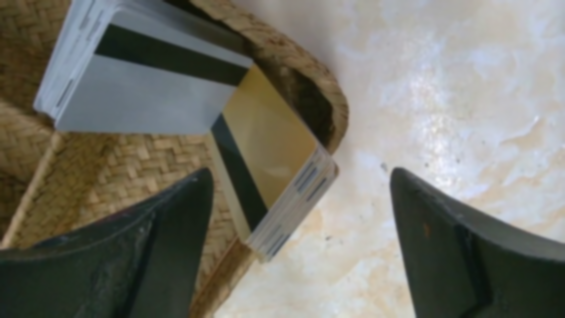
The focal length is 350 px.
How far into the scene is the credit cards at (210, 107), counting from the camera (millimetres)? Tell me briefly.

Close to 178mm.

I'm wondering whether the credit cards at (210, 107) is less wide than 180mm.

Yes.

